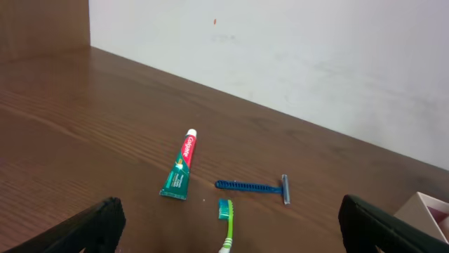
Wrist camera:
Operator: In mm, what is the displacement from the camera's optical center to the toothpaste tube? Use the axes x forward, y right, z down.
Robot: (296, -68, 82)
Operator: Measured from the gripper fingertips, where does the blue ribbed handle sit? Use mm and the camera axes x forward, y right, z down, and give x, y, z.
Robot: (241, 13, 53)
